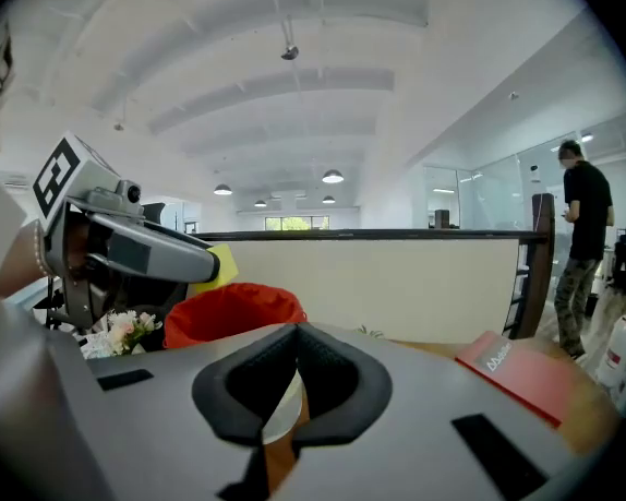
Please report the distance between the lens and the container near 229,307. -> 26.4 centimetres
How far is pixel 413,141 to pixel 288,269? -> 285.2 centimetres
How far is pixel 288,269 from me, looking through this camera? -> 56.4 centimetres
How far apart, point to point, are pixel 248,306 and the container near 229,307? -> 3.3 centimetres
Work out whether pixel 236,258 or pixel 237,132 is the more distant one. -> pixel 237,132
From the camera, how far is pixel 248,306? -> 27.8 centimetres
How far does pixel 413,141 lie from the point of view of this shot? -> 206.7 centimetres
